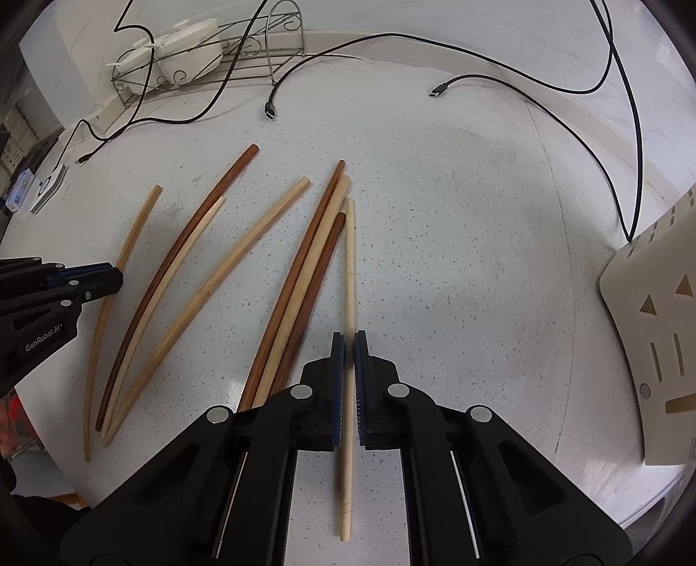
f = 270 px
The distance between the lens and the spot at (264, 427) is 0.061 m.
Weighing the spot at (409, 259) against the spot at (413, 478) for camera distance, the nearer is the spot at (413, 478).
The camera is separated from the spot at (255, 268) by 0.147 m.
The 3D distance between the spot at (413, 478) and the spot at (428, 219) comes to 0.141 m.
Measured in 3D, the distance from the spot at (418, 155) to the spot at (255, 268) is 0.139 m.
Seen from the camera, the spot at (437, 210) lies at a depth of 0.159 m.
